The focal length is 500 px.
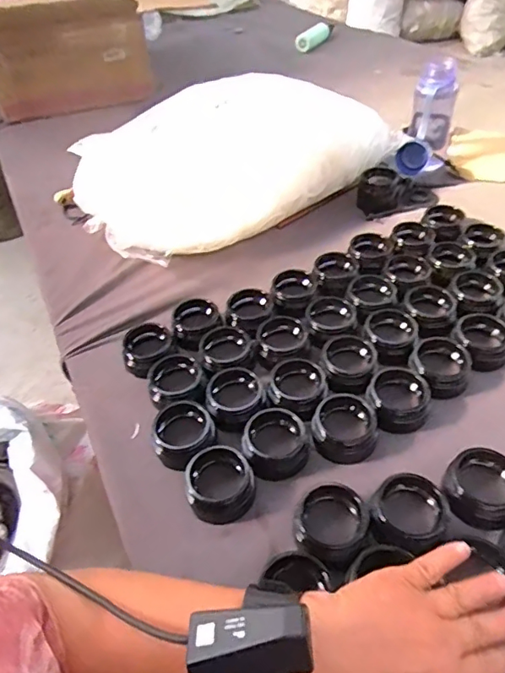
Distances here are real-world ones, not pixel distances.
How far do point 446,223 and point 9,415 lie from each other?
79.9 cm

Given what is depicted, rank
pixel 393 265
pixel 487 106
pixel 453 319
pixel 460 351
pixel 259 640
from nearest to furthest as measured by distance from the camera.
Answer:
pixel 259 640 → pixel 460 351 → pixel 453 319 → pixel 393 265 → pixel 487 106

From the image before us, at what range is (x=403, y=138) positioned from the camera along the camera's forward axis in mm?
840

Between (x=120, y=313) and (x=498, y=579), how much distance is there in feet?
1.717

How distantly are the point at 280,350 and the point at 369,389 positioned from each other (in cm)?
11.8

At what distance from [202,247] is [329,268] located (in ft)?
0.659

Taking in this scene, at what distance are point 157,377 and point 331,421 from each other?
8.08 inches

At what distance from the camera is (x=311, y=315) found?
0.635 meters

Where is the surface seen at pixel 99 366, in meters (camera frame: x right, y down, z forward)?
(-0.192, 0.037, 0.626)

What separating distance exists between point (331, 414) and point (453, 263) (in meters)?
0.325

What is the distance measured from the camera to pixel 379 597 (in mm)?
333

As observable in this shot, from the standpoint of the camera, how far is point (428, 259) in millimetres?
695

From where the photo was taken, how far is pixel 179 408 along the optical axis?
20.94 inches

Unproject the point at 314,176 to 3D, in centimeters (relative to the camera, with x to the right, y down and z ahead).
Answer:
(9.7, -25.1, 77.4)

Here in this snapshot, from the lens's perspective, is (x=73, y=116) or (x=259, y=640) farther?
(x=73, y=116)

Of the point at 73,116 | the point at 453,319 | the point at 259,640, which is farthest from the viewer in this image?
the point at 73,116

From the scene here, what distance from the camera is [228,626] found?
0.280m

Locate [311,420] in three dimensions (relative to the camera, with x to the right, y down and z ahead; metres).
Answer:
(0.062, 0.089, 0.532)

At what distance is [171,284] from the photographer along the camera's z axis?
72.8cm

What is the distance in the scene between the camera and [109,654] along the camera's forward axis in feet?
1.044

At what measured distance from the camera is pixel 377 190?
2.722ft

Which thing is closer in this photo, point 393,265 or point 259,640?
point 259,640
